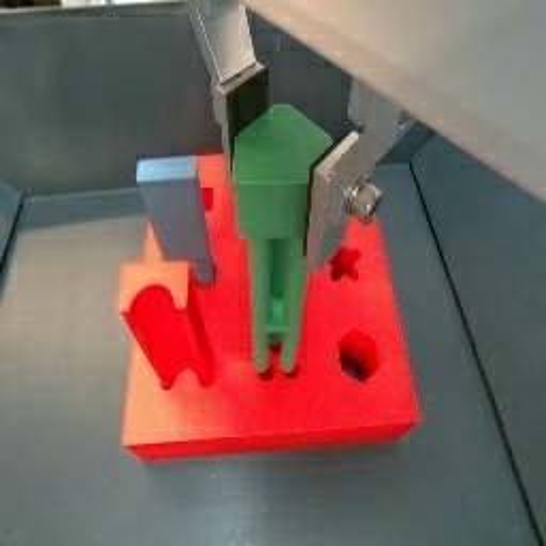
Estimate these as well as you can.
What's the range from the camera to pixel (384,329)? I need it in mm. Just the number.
288
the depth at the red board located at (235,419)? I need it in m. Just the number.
0.257
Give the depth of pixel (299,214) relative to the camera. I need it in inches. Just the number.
5.8
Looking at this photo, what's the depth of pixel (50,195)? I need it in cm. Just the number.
41.2
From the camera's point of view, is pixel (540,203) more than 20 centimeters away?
Yep
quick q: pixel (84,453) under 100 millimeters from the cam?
Nope
